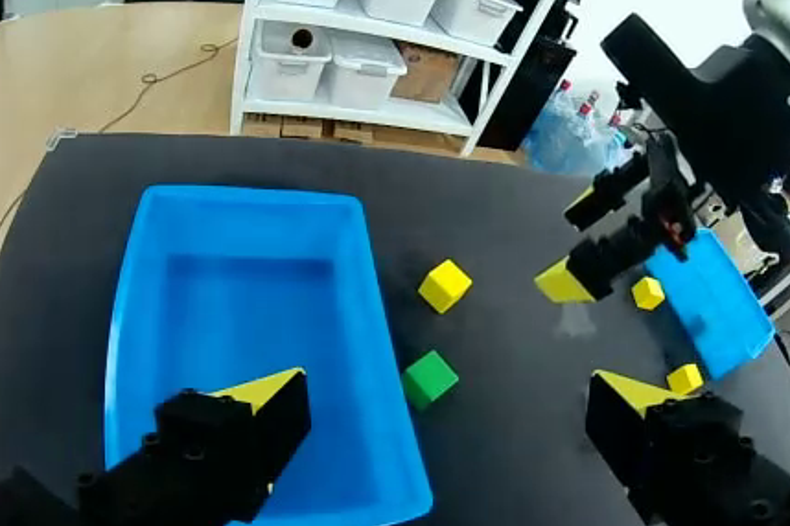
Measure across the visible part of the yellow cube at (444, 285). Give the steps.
True span ~ 4.2 cm
Edge pixels: (428, 302), (462, 268)
Span in pixels = sqrt((462 - 428)**2 + (302 - 268)**2) = 48 px
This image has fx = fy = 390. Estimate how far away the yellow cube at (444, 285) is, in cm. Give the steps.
Depth = focal length * true span / span in pixels = 390 * 4.2 / 48 = 34.1 cm
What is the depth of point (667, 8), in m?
2.006
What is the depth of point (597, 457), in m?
0.294
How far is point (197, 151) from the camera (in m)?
0.348
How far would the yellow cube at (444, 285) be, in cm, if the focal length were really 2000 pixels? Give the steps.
Depth = focal length * true span / span in pixels = 2000 * 4.2 / 48 = 175.0 cm
